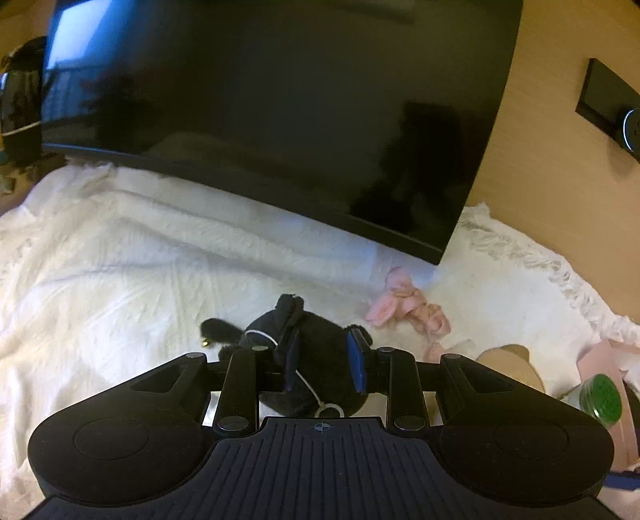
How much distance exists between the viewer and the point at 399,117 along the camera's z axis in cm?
23.5

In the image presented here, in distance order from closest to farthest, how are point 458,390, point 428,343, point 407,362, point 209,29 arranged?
1. point 458,390
2. point 407,362
3. point 209,29
4. point 428,343

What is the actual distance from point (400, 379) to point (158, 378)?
7.2 centimetres

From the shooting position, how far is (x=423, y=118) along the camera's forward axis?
0.228 meters

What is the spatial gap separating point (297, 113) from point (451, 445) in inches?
11.02

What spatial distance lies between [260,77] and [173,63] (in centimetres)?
11.4

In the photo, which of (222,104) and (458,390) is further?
(222,104)

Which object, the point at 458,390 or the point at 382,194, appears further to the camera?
the point at 382,194

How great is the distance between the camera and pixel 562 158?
29.5 cm

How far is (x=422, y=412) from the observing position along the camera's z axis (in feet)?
0.213

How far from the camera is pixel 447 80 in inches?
7.92

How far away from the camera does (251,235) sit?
13.28 inches

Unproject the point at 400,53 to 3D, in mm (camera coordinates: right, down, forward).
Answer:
(64, -179, 199)

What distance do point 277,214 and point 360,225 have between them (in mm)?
113

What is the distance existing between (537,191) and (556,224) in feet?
0.206

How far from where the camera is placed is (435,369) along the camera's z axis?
0.305 ft

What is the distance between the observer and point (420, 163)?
0.829 ft

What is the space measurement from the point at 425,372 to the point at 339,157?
230 millimetres

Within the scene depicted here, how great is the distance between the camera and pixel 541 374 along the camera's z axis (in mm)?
309

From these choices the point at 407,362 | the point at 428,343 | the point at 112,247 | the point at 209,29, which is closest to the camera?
the point at 407,362

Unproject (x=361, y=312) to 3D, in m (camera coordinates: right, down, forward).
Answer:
(0.036, 0.044, 0.291)

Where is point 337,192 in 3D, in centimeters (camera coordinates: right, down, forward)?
(1.3, -7.5, 29.5)
